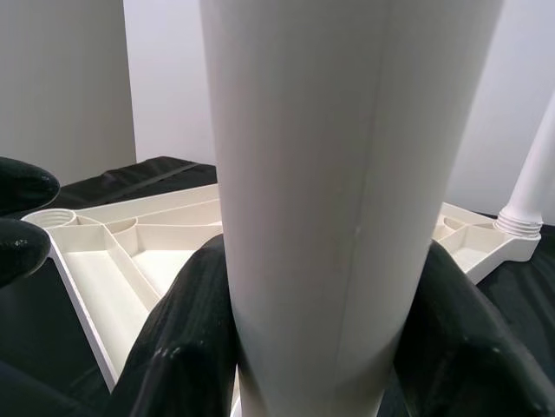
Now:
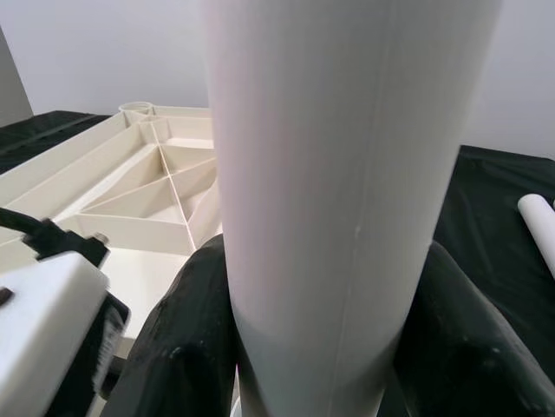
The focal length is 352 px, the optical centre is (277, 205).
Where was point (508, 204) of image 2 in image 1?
out of view
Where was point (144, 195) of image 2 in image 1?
hidden
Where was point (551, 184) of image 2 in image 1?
out of view
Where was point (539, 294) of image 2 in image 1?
out of view
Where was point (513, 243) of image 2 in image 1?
out of view
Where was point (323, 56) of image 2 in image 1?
out of view
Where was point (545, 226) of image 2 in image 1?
out of view
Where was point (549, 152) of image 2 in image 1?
out of view
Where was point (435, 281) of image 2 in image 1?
on the gripper
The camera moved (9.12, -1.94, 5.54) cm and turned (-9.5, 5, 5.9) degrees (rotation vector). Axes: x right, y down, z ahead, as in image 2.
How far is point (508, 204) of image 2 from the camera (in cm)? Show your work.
Match in image 1: out of view, so can't triangulate
Estimated depth ≈ 39.6 cm
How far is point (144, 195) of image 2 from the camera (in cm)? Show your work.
Match in image 1: hidden, so can't triangulate
Estimated depth ≈ 34.1 cm
